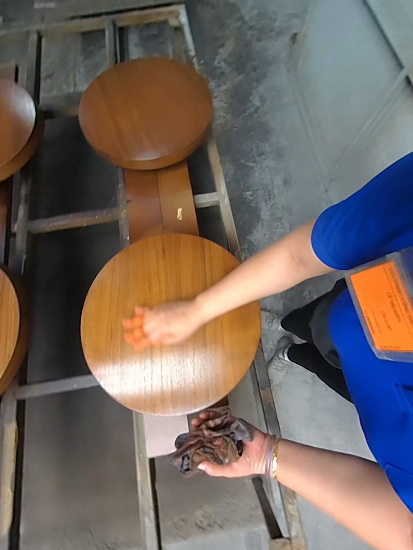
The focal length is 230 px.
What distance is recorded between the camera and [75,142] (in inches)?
49.62

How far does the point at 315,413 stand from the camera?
122.3 cm

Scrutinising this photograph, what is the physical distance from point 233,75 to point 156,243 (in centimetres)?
213.4

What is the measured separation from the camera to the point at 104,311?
547 mm

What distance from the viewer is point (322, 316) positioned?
1.730ft

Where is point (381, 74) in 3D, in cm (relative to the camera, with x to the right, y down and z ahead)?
(80.3, -91.9, 105.9)

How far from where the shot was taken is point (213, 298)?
0.473 meters

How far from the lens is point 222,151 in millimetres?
1684

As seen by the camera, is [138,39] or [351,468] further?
[138,39]

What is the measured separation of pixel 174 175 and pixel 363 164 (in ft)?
3.635

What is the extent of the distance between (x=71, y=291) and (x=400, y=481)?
1.150 metres

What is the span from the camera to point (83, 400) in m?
0.825

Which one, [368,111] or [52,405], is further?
[368,111]

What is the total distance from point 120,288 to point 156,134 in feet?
1.600

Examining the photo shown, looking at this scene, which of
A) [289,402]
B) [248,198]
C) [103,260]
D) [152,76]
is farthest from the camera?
[248,198]

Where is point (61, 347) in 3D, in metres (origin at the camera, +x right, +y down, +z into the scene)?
(-0.616, 0.306, 0.979)

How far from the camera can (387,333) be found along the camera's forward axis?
234 millimetres

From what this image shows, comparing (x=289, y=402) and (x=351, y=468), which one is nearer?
(x=351, y=468)

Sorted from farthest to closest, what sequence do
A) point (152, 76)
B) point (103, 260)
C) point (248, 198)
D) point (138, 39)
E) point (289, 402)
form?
1. point (138, 39)
2. point (248, 198)
3. point (289, 402)
4. point (103, 260)
5. point (152, 76)

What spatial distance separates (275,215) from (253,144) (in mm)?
616

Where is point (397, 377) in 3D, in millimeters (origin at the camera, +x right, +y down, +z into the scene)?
(196, 105, 237)

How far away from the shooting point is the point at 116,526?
30.37 inches

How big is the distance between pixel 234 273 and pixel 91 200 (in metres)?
1.001
